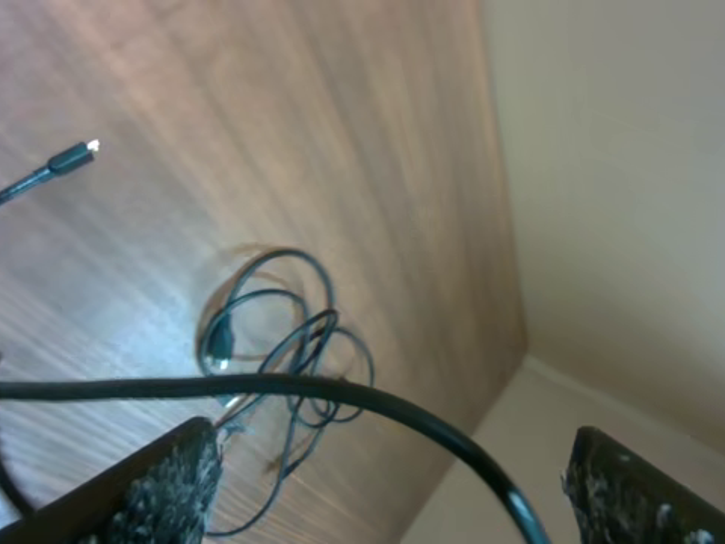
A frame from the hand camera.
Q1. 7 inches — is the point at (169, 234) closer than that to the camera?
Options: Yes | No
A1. No

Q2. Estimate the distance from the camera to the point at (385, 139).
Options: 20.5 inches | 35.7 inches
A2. 20.5 inches

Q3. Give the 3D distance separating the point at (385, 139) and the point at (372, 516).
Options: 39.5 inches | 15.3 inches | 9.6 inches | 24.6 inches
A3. 24.6 inches

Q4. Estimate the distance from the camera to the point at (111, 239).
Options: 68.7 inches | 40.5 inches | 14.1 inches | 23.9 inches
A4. 14.1 inches

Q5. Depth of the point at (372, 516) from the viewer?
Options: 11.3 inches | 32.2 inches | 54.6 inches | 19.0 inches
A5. 32.2 inches

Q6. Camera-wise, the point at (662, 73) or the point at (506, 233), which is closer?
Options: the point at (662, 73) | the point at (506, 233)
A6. the point at (662, 73)

